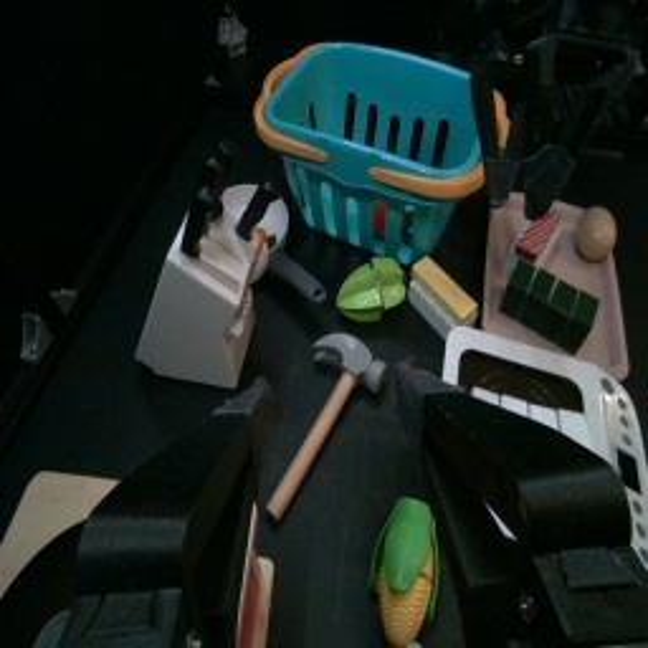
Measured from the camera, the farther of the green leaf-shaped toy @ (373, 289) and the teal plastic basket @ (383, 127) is the teal plastic basket.
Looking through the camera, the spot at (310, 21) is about 67 cm away.
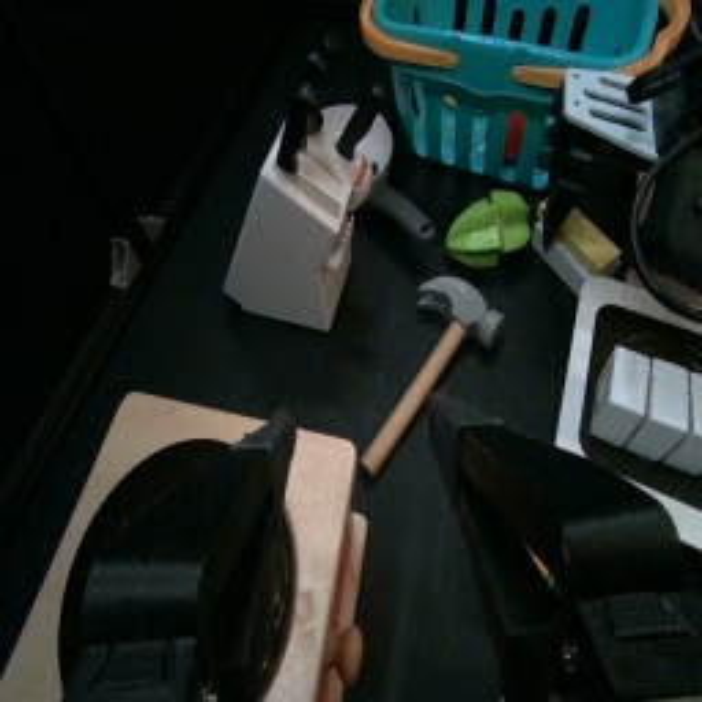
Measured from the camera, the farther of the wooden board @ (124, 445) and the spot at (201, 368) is the spot at (201, 368).
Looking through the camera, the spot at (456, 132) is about 39 cm away.
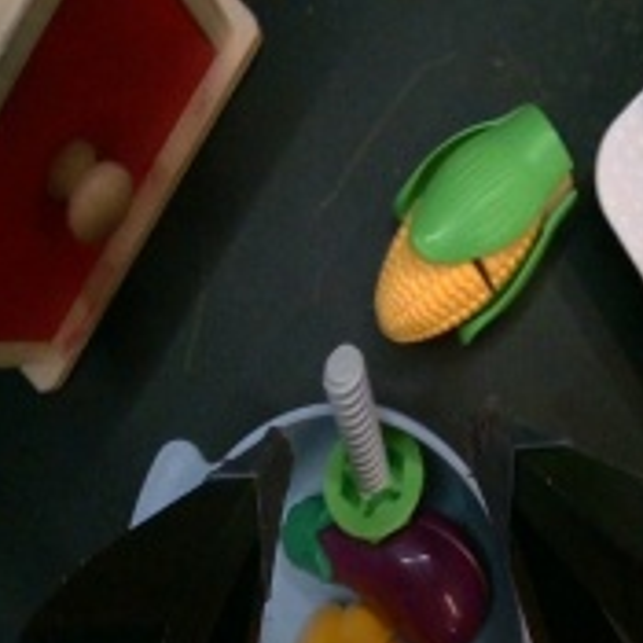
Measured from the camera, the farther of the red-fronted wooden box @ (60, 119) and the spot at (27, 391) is the spot at (27, 391).
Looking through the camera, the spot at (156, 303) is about 24 cm away.
